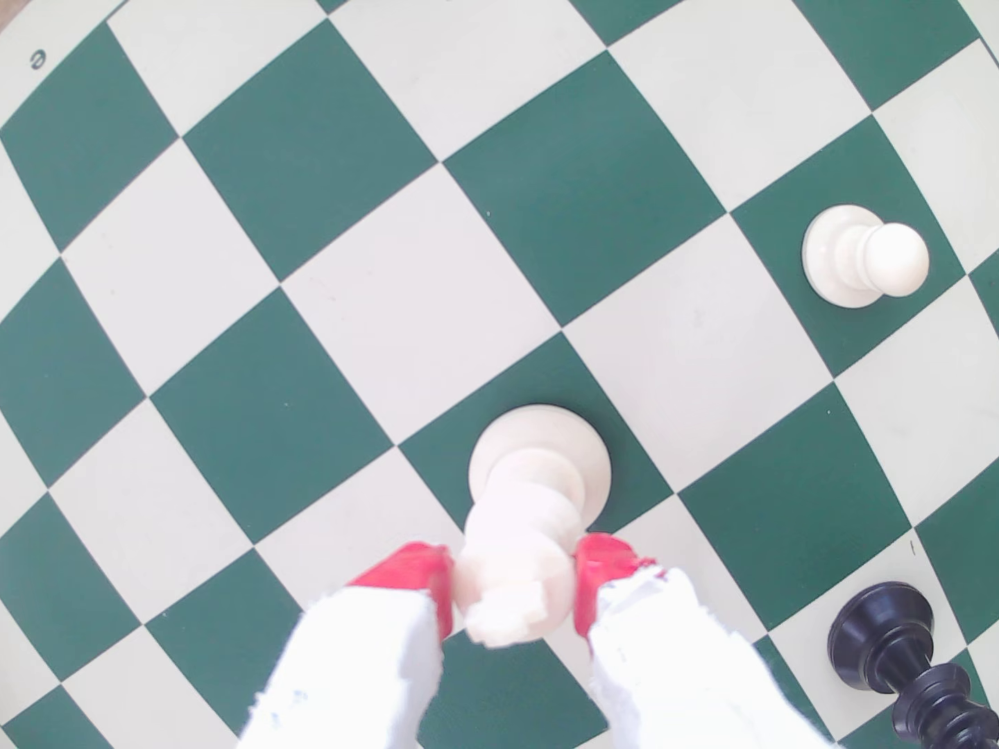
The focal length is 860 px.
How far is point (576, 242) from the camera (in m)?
0.152
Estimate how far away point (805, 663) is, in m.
0.163
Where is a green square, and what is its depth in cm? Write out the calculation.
Pixel: (585, 188)
Edges: (527, 104), (642, 270)
Apparent size = √((642 − 527)² + (270 − 104)²) = 202 px
Real size ≈ 3.7 cm
Distance from the camera = focal length × real size / apparent size = 860 × 3.7 / 202 = 15.8 cm
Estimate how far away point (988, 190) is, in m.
0.144
